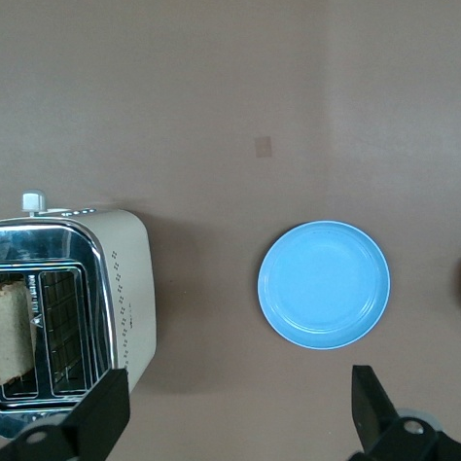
Which edge of the toaster, right or left as the camera sees it, should a person grab to hold it at the end farthest from the gripper? -> Left
Where should a text box go to avoid covering the toaster, right or left? -> Right
